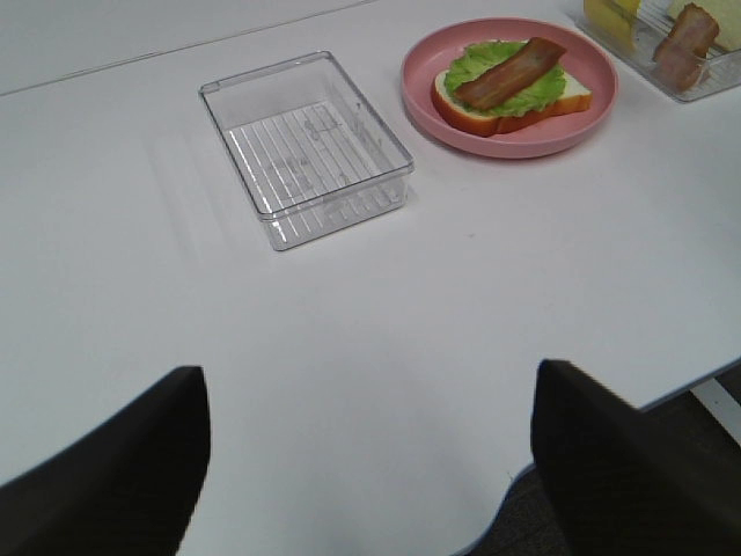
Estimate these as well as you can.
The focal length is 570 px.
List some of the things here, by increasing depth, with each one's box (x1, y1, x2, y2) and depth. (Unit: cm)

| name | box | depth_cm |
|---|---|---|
| clear plastic tray | [200, 52, 413, 250] | 54.0 |
| bread slice | [431, 70, 592, 137] | 54.9 |
| brown bacon strip | [454, 37, 566, 110] | 54.9 |
| brown bacon strip | [653, 3, 720, 92] | 55.4 |
| green lettuce leaf | [445, 41, 566, 117] | 58.3 |
| clear plastic tray | [573, 0, 741, 102] | 60.2 |
| pink plate | [402, 19, 618, 159] | 62.0 |

